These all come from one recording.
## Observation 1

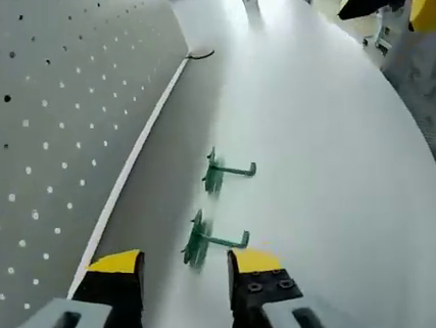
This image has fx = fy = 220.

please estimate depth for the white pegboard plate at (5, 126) Looks like 3.7 inches.
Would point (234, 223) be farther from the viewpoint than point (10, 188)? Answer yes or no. yes
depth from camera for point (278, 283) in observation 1 Roughly 3.1 inches.
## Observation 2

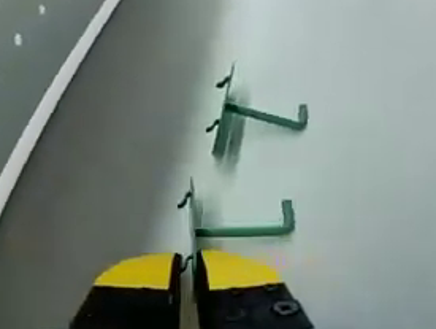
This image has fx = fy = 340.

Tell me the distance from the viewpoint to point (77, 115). The camera is 6.9 inches from point (77, 115).
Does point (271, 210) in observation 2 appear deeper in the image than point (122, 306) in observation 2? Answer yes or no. yes
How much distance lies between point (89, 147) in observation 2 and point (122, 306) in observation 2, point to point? Close to 4.2 inches.
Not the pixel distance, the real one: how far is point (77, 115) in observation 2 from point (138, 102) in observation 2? roughly 1.5 inches
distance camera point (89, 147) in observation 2 That's 6.5 inches.
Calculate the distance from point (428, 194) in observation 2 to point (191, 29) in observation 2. 6.6 inches
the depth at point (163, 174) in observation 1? Roughly 8.7 inches from the viewpoint.
